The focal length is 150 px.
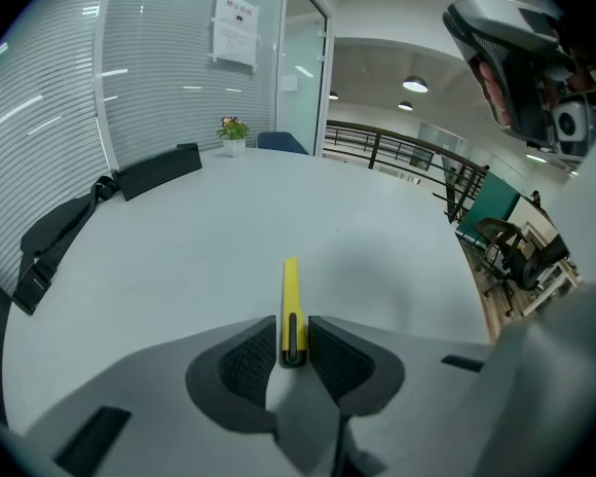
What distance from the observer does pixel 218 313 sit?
0.107 meters

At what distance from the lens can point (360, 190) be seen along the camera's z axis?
32.5cm

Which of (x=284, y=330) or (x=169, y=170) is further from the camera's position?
(x=169, y=170)

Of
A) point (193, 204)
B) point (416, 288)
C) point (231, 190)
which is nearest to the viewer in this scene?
point (416, 288)

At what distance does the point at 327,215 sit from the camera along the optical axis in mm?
231

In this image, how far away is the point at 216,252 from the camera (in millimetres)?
157

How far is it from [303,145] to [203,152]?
4.146 feet

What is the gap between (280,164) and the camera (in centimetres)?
44.2

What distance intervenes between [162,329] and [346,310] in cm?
15.2

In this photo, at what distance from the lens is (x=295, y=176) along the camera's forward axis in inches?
14.24

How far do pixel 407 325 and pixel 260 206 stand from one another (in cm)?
23.9

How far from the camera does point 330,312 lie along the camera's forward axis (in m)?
0.117

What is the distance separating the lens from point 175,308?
10.2cm

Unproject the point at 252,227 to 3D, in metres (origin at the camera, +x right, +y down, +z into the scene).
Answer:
(-0.059, -0.014, 0.195)

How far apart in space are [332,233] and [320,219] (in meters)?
0.035

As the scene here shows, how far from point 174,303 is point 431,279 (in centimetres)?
26.7

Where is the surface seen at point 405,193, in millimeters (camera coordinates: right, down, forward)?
(280, -117, 354)

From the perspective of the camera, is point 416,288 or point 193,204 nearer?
point 416,288

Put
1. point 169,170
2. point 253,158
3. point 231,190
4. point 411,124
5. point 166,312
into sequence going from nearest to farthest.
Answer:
point 166,312 < point 231,190 < point 169,170 < point 253,158 < point 411,124

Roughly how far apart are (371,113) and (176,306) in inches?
201.61

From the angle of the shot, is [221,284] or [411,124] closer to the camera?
[221,284]

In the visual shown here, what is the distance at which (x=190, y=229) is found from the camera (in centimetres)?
18.3

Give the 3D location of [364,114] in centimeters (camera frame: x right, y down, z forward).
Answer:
(183.0, -337.5, 341.7)
